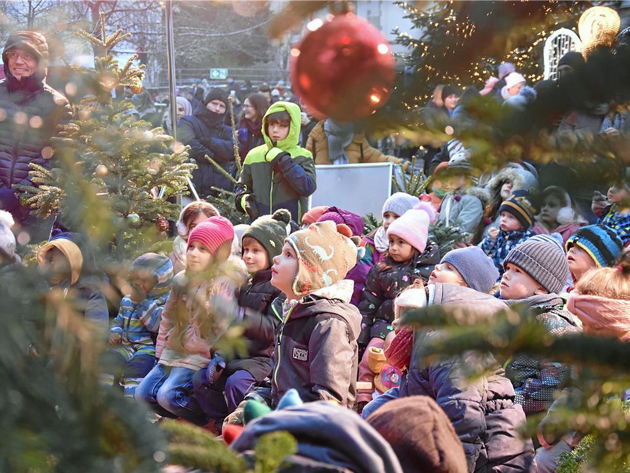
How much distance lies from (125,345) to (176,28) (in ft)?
29.1

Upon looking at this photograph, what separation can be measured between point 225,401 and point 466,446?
1.56m

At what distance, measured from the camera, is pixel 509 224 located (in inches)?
195

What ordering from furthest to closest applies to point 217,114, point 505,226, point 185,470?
point 217,114
point 505,226
point 185,470

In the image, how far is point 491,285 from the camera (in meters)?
3.84

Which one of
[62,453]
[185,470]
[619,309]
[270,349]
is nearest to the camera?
[62,453]

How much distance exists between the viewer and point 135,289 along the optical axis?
4.35 feet

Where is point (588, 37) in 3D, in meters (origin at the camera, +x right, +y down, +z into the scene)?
(0.38, -0.28, 1.00)

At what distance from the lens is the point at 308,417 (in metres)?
1.17

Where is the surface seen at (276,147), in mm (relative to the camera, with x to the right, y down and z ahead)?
(-317, -729, 5933)

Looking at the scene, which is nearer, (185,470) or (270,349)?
(185,470)

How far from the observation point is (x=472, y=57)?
3.51 feet

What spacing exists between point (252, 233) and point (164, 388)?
99cm

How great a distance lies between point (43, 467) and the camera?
0.77 m

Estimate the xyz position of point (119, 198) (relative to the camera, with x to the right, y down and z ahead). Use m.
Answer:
(-0.87, -0.17, 3.21)

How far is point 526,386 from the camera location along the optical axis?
3.20 m

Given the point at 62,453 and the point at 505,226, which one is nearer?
the point at 62,453

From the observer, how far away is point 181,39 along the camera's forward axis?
13113 millimetres

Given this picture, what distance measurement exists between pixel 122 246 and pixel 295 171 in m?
4.59

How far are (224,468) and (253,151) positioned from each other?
530 centimetres

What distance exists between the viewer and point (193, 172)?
8352mm

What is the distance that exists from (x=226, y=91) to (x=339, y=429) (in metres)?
9.83
